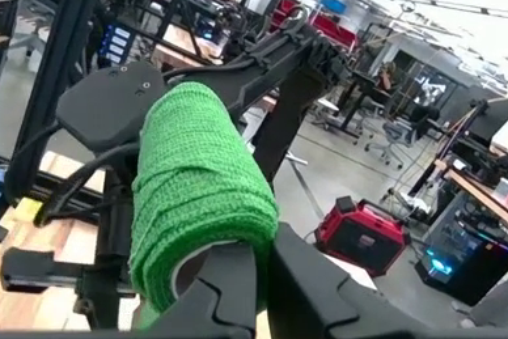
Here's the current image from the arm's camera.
the thick wound roll at (193,177) side-to-side offset - left by 15 millimetres
the thick wound roll at (193,177) distance to camera - 104 millimetres
